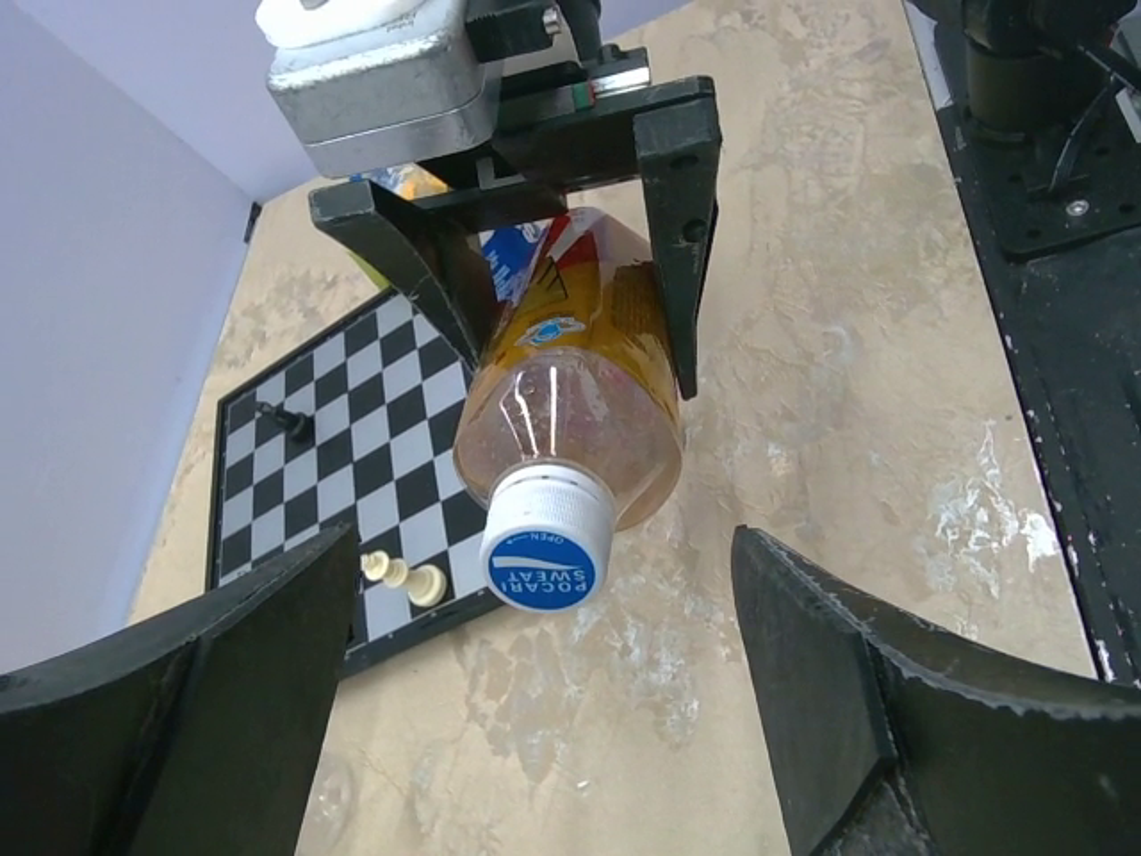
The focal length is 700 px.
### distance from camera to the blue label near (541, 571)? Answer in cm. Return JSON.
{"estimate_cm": 15.7}

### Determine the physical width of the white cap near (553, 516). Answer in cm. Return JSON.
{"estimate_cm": 2.9}

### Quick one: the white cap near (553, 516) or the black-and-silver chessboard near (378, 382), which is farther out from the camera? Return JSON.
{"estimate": "black-and-silver chessboard"}

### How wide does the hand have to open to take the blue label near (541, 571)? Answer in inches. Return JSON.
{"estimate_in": 0.9}

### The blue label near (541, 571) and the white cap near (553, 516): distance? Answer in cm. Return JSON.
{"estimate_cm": 1.4}

